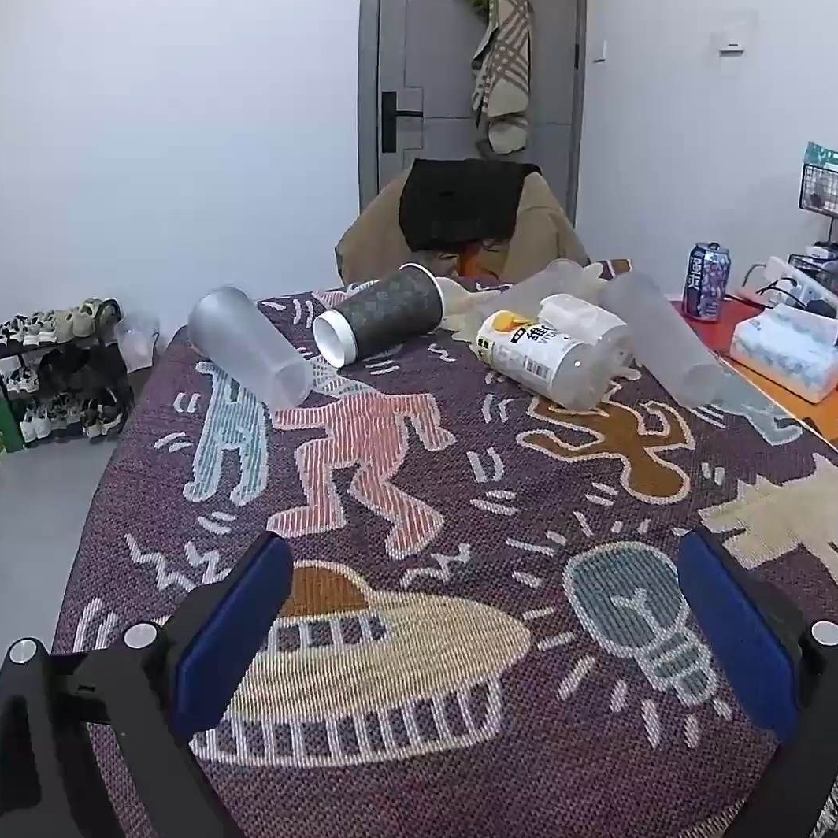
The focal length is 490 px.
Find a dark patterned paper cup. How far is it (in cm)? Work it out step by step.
Position in the image: (383, 324)
Endpoints: (316, 342), (440, 288)
Size in pixels = √((440 - 316)² + (342 - 288)²) = 135 px
True size ≈ 15.3 cm
Distance = focal length × true size / size in pixels = 490 × 15.3 / 135 = 55.5 cm
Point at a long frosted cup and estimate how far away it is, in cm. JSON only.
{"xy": [665, 349], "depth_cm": 48.0}
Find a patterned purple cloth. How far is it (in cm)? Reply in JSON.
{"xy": [405, 784], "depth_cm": 17.4}
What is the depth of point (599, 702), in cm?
21.6
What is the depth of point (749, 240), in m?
1.12
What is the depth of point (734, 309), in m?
0.75
